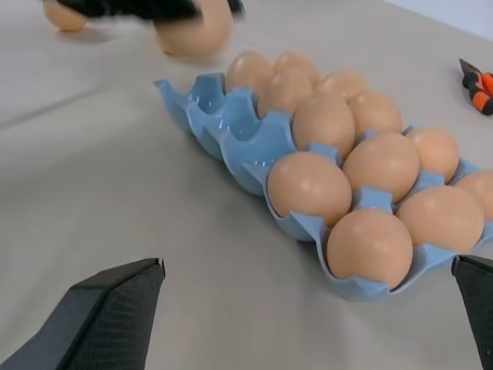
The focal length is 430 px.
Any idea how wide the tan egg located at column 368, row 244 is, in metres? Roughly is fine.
0.04
